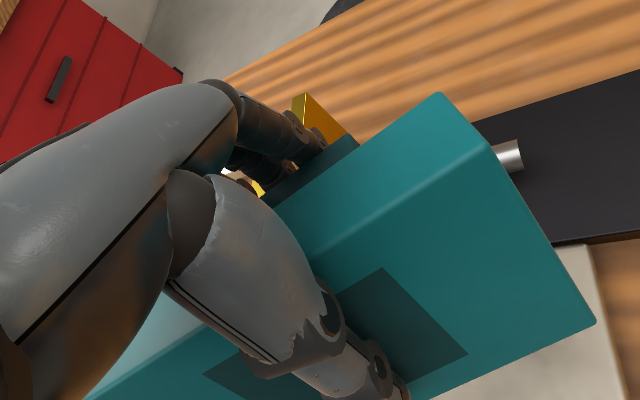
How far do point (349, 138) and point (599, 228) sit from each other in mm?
241

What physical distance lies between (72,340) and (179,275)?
0.100 ft

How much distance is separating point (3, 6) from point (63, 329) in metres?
2.662

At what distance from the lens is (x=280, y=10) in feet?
8.272

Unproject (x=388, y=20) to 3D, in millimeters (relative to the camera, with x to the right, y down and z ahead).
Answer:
(99, -258, 583)

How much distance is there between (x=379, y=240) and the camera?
0.368 ft

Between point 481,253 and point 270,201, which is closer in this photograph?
point 481,253

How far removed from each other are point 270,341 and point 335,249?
3.0 centimetres

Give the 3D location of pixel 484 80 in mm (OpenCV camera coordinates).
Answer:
(181, -132, 447)

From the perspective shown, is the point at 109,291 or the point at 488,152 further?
the point at 488,152

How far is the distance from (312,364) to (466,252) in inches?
2.10

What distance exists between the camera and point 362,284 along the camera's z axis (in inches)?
4.78

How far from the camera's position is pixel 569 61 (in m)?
0.399

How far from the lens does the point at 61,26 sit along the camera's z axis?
2300mm

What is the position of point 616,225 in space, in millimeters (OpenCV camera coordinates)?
(222, 19, 304)

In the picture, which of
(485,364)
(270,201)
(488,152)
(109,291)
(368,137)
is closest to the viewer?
(109,291)

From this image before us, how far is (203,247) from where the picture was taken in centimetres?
8.4

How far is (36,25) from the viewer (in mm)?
2186

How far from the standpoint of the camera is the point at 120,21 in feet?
11.972

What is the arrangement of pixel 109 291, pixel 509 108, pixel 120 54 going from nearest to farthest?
pixel 109 291 < pixel 509 108 < pixel 120 54

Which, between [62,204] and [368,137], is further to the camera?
[368,137]

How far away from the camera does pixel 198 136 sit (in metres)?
0.099

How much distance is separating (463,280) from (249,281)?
6.8 cm
